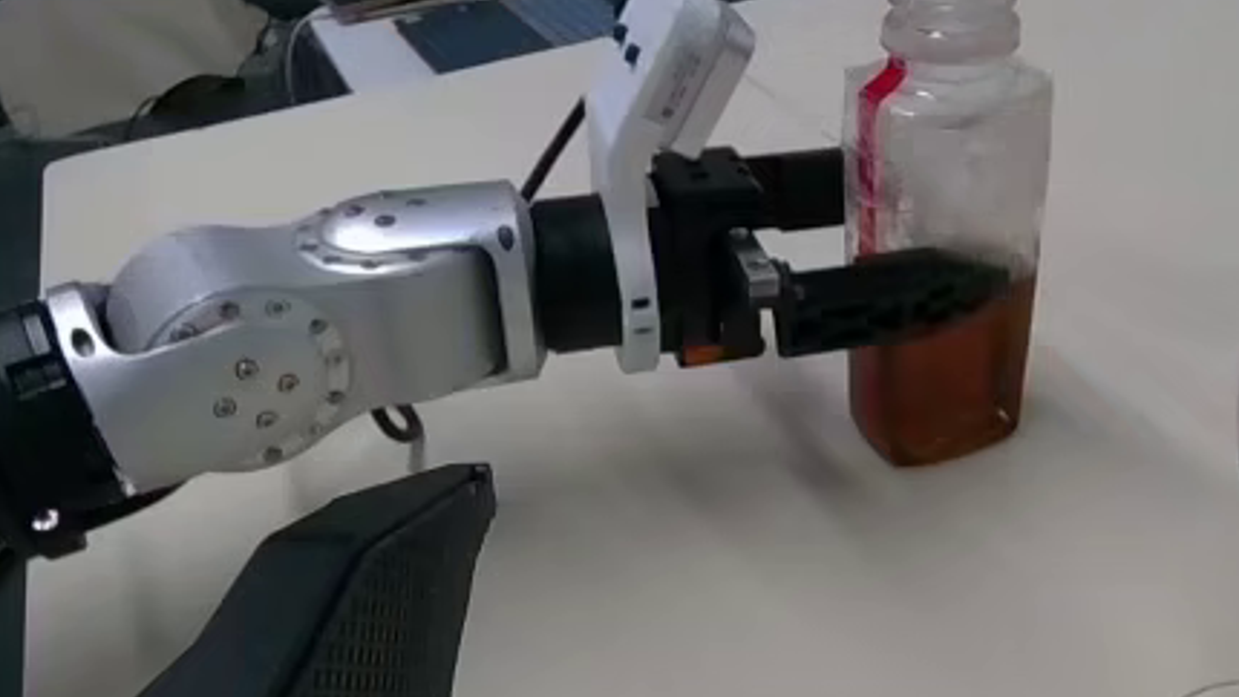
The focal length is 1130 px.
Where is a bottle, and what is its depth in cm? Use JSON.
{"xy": [952, 116], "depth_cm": 31.0}
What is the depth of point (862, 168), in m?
0.327
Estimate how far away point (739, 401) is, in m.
0.415
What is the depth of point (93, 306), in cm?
28.6
